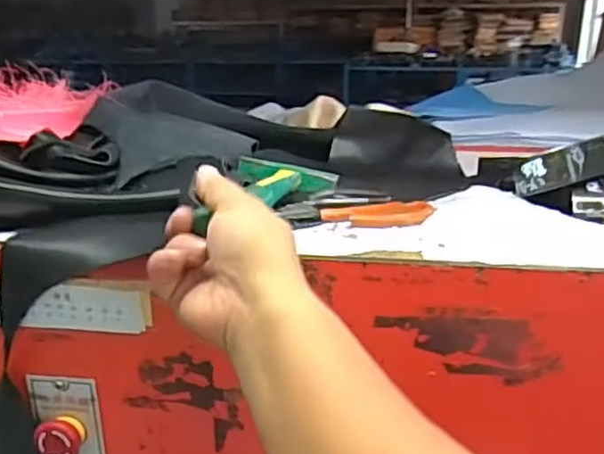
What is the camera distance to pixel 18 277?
52.4 centimetres

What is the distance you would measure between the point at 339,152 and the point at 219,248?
459 mm

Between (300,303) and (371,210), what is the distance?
268 millimetres

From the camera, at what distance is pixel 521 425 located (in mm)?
485

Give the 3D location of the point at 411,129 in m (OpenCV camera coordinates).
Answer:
(0.127, -0.111, 0.813)

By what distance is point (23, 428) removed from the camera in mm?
555

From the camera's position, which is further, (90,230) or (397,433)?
(90,230)

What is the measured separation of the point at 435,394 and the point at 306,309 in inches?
7.33

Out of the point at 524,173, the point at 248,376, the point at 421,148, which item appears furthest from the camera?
the point at 421,148

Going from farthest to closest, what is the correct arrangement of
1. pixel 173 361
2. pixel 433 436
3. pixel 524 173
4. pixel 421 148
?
pixel 421 148
pixel 524 173
pixel 173 361
pixel 433 436

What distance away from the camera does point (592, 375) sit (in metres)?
0.471

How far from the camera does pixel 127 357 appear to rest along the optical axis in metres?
0.533

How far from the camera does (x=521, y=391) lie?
480 millimetres

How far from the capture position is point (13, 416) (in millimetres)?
554

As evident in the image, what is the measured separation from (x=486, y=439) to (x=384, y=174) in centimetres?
38.4

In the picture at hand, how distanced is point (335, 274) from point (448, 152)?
1.178ft

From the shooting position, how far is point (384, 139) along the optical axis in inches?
32.25

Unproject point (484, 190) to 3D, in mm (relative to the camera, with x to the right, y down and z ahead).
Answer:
(166, -32, 631)

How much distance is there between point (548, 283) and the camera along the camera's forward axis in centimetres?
45.9

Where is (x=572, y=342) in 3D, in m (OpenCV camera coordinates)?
(0.187, 0.080, 0.466)

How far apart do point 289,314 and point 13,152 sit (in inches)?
15.22

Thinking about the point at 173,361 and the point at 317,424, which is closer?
the point at 317,424

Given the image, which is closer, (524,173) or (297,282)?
(297,282)
